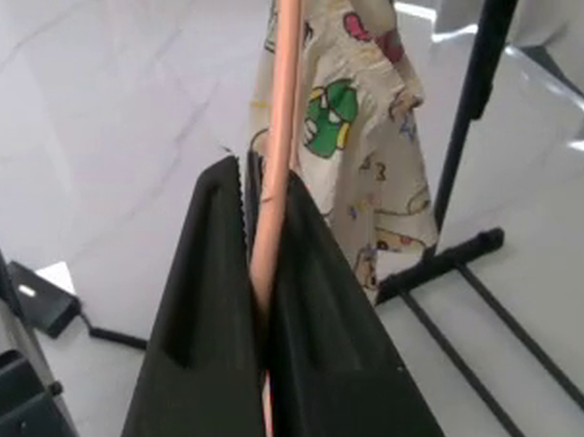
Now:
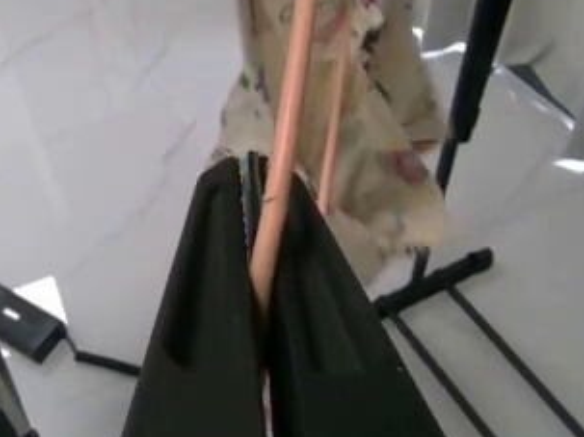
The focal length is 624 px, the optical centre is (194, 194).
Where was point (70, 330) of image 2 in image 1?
[84, 307]
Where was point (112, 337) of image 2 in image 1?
[125, 314]
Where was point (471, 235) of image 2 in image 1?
[481, 216]
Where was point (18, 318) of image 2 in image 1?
[33, 295]
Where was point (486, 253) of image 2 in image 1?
[497, 232]
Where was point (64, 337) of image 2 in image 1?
[79, 314]
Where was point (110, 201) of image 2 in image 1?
[124, 181]
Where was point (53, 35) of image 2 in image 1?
[66, 18]
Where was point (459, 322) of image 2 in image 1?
[469, 300]
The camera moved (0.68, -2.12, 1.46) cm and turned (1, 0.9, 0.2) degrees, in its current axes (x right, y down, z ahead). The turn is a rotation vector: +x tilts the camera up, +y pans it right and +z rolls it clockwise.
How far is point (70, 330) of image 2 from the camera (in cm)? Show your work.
In image 1: (84, 307)
Lens distortion: small
Without the rotation = (84, 307) rotated by (-1, -0.9, -0.2) degrees = (74, 319)
Disparity in y = 319 - 330 = -11 px
Pixels from centre = 319 - 194 = 125 px
Depth = (focal length * move down - pixels from centre * move ahead) / disparity = (624 * (-2.12) - 125 * 1.46) / (-11) = (-1322.88 - 182.5) / (-11) = -1505.38 / (-11) = 136.9 cm
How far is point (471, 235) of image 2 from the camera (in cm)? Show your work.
In image 1: (481, 216)
Lens distortion: small
Without the rotation = (481, 216) rotated by (-1, -0.9, -0.2) degrees = (470, 226)
Disparity in y = 226 - 235 = -9 px, too small to triangulate
Depth by eye ~ 139.3 cm
